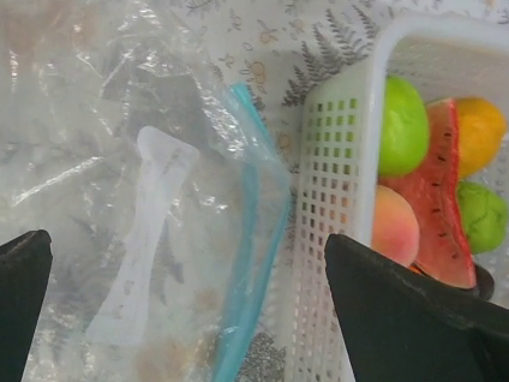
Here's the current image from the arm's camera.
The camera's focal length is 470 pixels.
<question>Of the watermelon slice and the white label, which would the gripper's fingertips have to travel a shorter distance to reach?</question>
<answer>the white label</answer>
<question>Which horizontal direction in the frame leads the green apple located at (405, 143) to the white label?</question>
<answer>left</answer>
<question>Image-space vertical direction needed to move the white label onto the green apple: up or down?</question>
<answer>up</answer>
